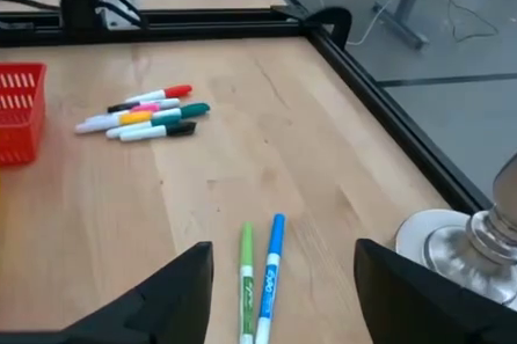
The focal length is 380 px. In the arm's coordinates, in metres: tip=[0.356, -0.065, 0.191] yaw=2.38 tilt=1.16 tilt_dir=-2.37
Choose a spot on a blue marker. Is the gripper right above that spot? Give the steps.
Blue marker: pixel (279, 219)
Going straight down, the gripper lands: below the picture
Gap right in the picture ≈ 0.036 m
Gap up in the picture ≈ 0.165 m
Picture right, in the arm's axes = (cos(yaw), sin(yaw)) = (cos(2.38), sin(2.38)) = (-0.724, 0.690)
Picture up, in the arm's axes = (-sin(yaw), cos(yaw)) = (-0.690, -0.724)
Move = gap right × picture right + gap up × picture up = 0.036 × (-0.724, 0.690) + 0.165 × (-0.690, -0.724) = (-0.140, -0.095) m
New position = tip + move = (0.356, -0.065) + (-0.140, -0.095) = (0.216, -0.160) m
Distance to move = √((-0.140)² + (-0.095)²) = 0.169 m
Lined up (within 0.02 m)? 0.169 ≥ 0.02, so no
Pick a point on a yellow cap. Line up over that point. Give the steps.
Yellow cap: pixel (138, 117)
Going straight down, the gripper lands: below the picture
Gap right in the picture ≈ -0.118 m
Gap up in the picture ≈ 0.291 m
Picture right, in the arm's axes = (cos(yaw), sin(yaw)) = (cos(2.38), sin(2.38)) = (-0.724, 0.690)
Picture up, in the arm's axes = (-sin(yaw), cos(yaw)) = (-0.690, -0.724)
Move = gap right × picture right + gap up × picture up = -0.118 × (-0.724, 0.690) + 0.291 × (-0.690, -0.724) = (-0.115, -0.292) m
New position = tip + move = (0.356, -0.065) + (-0.115, -0.292) = (0.241, -0.357) m
Distance to move = √((-0.115)² + (-0.292)²) = 0.314 m
Lined up to begin with (within 0.02 m)? 0.314 ≥ 0.02, so no
